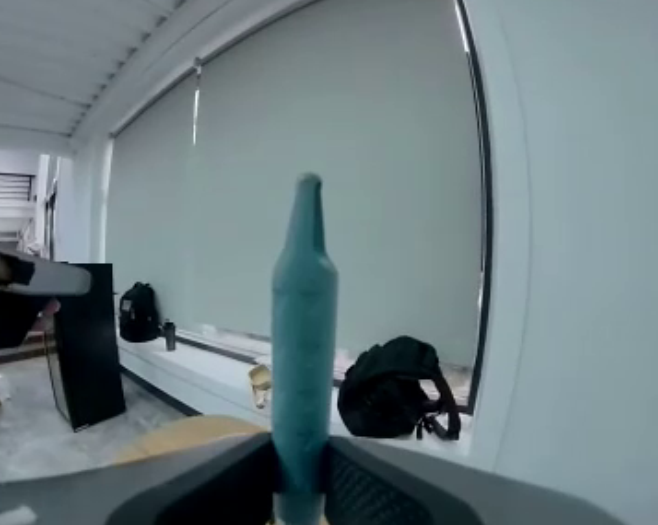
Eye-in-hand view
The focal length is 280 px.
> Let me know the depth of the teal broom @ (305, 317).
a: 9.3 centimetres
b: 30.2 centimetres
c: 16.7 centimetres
a
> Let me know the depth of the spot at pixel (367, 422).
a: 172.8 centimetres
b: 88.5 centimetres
b
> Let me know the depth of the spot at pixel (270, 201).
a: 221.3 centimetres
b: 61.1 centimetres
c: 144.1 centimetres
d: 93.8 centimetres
c
